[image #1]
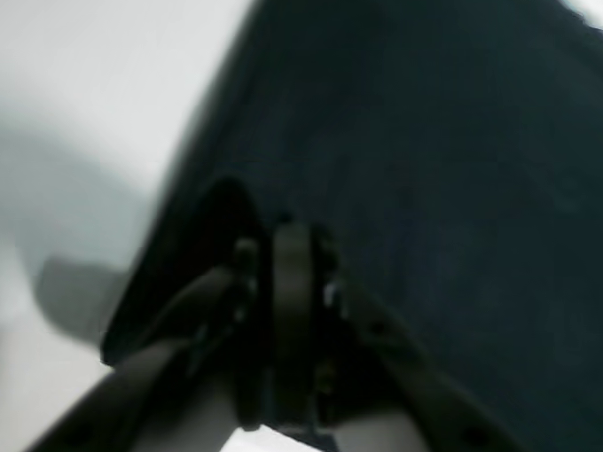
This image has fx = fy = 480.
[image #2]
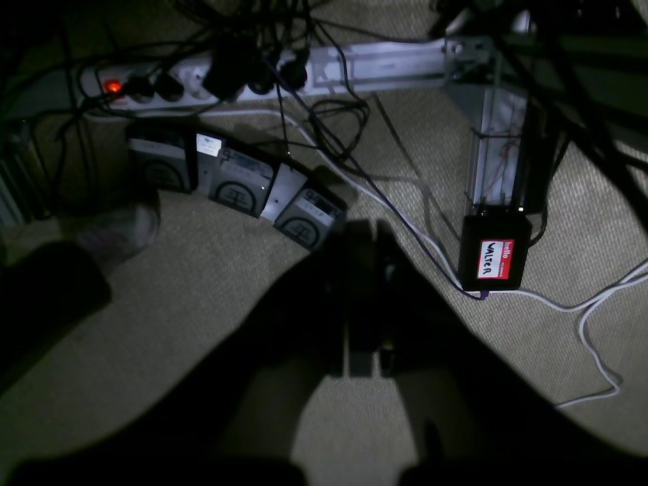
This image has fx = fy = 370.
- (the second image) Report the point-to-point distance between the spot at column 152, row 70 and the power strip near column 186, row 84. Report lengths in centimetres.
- ~5.0 cm
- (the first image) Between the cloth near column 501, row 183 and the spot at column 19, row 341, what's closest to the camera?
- The spot at column 19, row 341
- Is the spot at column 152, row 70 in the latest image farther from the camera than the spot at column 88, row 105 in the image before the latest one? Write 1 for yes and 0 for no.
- 1
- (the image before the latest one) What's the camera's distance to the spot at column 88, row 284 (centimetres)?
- ~16.6 cm
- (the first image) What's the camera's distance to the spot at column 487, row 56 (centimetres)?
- ~30.0 cm
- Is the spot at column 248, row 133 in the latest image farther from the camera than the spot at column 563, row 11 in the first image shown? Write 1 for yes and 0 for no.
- 1
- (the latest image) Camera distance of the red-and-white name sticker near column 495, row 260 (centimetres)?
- ~56.2 cm
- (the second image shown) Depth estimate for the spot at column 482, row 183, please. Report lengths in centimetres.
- ~53.4 cm
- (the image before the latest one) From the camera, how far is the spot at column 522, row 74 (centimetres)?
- ~31.0 cm
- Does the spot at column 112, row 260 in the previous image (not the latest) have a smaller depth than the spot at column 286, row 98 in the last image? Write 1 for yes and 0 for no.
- 1
